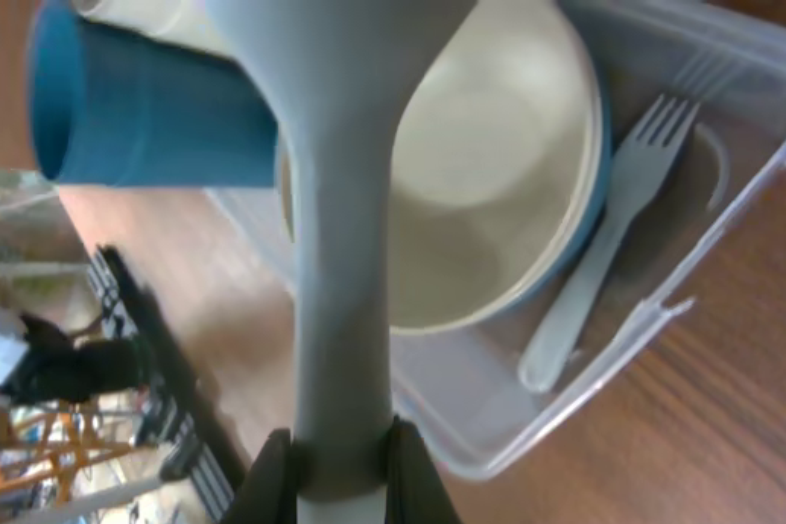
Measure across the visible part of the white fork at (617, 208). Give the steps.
Physical size ≈ 16.4 cm
Opposite edges: (523, 385), (676, 99)
Size in pixels = √((676 − 523)² + (385 − 99)²) = 324 px
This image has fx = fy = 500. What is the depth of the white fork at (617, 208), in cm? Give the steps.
Depth = focal length × physical size ÷ size in pixels = 500 × 16.4 ÷ 324 = 25.3 cm
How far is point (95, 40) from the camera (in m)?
0.223
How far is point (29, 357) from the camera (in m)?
0.474
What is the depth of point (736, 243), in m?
0.217
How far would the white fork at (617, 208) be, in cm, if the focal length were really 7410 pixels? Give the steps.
Depth = focal length × physical size ÷ size in pixels = 7410 × 16.4 ÷ 324 = 375.1 cm
